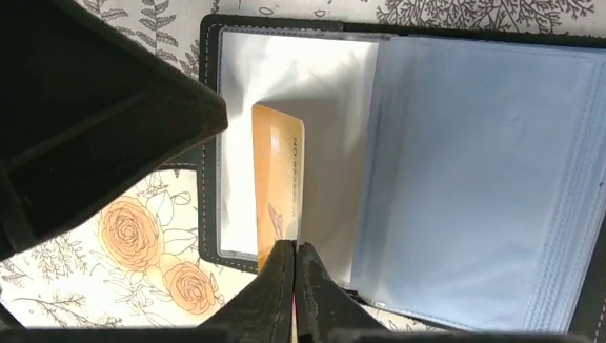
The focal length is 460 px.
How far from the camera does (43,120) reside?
0.11 meters

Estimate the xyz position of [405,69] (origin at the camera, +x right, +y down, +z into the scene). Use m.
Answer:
(0.033, -0.033, 0.151)

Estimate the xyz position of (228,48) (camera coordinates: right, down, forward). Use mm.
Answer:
(-29, -47, 178)

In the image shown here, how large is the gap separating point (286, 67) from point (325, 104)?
2.0 cm

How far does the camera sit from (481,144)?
14.3cm

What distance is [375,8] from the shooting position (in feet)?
0.52

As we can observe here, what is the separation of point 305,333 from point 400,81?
3.90 inches

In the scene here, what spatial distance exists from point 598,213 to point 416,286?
0.06m

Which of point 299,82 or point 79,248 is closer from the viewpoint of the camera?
point 299,82

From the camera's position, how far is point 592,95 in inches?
5.15

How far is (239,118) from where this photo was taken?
0.18 meters

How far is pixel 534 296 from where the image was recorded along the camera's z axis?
0.477 feet

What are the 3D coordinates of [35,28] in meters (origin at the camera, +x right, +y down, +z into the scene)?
(-0.061, -0.032, 0.104)

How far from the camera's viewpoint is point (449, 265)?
6.03 inches

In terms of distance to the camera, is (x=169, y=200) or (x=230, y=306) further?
(x=169, y=200)

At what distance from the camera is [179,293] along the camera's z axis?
21.7cm

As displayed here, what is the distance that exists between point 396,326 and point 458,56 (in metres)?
0.10

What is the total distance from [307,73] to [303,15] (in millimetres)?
21

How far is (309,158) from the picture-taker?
170 millimetres

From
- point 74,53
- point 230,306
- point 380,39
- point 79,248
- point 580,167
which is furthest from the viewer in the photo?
point 79,248

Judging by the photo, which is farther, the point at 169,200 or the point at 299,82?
the point at 169,200

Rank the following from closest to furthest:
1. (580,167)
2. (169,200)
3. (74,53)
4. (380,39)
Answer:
(74,53), (580,167), (380,39), (169,200)
